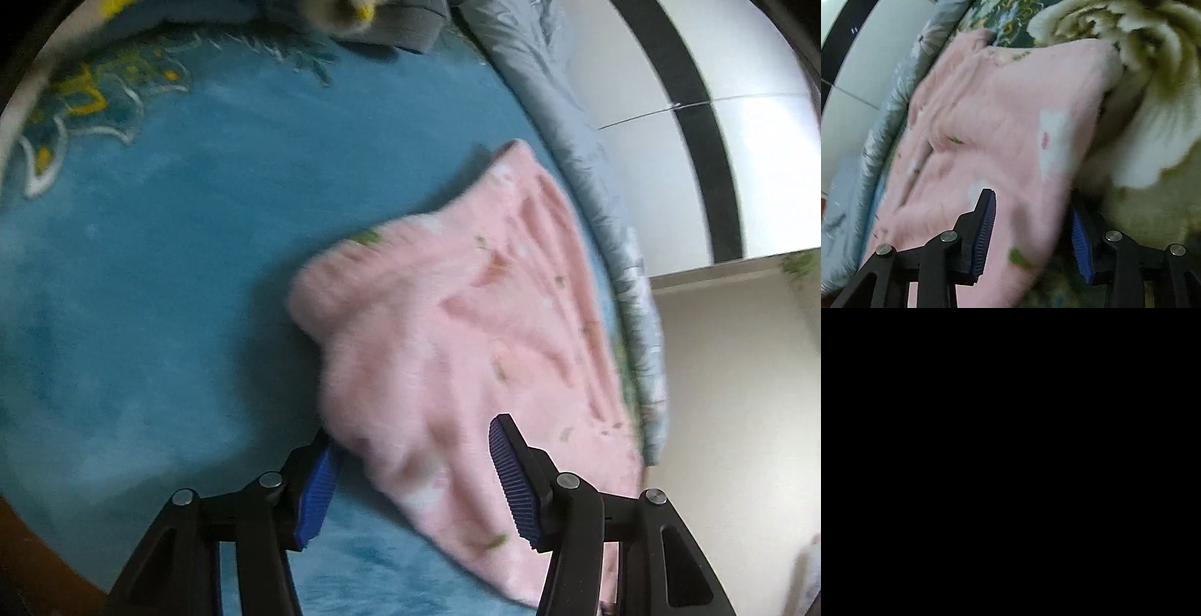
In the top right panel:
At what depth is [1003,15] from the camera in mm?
298

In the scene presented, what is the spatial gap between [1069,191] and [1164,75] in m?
0.086

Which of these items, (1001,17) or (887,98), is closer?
(1001,17)

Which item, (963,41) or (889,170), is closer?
(963,41)

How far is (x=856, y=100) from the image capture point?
1.517 meters

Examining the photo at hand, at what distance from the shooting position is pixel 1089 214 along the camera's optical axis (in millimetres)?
93

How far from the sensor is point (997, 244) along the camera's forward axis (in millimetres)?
129

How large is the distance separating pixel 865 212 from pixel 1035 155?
2.791 ft

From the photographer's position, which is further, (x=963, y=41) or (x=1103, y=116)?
(x=963, y=41)

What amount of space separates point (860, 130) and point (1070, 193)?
207.0 cm

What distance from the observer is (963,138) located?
0.194m

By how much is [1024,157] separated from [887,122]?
63.6cm

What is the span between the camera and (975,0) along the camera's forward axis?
1.745 feet

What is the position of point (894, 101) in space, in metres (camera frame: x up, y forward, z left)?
(0.157, 0.604, 0.365)

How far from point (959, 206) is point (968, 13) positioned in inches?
22.07

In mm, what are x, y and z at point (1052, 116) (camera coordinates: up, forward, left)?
(20, 115, -22)

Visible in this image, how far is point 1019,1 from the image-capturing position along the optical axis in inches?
10.59

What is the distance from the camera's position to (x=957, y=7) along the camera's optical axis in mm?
534

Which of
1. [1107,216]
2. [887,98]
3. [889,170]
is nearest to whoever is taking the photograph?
[1107,216]

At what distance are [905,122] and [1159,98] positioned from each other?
2.106ft

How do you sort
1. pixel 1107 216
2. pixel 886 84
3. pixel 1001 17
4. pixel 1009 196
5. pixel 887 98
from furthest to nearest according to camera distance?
pixel 886 84, pixel 887 98, pixel 1001 17, pixel 1009 196, pixel 1107 216

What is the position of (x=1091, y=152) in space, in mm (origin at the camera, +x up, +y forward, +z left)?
(1, 125, -48)

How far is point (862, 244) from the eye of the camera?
2.386 ft
